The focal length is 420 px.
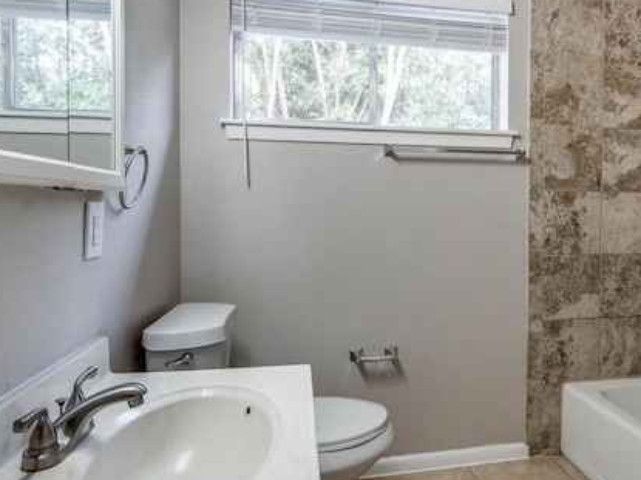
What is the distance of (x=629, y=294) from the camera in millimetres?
1832

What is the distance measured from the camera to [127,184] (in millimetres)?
1347

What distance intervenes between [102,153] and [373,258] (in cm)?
107

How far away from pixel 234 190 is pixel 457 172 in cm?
98

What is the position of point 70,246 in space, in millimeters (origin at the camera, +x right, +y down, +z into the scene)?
(-555, 8, 1054)

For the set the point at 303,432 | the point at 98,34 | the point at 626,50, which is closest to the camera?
the point at 303,432

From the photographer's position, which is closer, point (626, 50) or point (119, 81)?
point (119, 81)

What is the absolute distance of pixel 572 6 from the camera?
67.9 inches

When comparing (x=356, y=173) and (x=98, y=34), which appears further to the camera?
(x=356, y=173)

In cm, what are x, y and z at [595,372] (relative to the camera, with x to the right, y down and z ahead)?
(133, 64, 187)

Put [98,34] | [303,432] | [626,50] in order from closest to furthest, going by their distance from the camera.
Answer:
[303,432]
[98,34]
[626,50]

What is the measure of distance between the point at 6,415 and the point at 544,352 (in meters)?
1.90

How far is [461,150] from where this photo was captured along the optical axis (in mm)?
1755

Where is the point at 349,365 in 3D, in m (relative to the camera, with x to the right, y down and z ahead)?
(0.14, 0.54, 1.84)

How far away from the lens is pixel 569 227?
5.91 feet

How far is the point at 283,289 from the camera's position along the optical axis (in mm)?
1818

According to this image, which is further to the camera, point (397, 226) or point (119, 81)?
point (397, 226)

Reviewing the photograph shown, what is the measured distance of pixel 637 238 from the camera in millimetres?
1810

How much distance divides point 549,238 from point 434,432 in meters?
1.03

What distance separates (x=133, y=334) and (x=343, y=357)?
821mm

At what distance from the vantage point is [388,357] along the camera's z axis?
1827 mm

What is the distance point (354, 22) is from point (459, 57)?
520mm

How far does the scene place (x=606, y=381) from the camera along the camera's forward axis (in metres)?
1.80
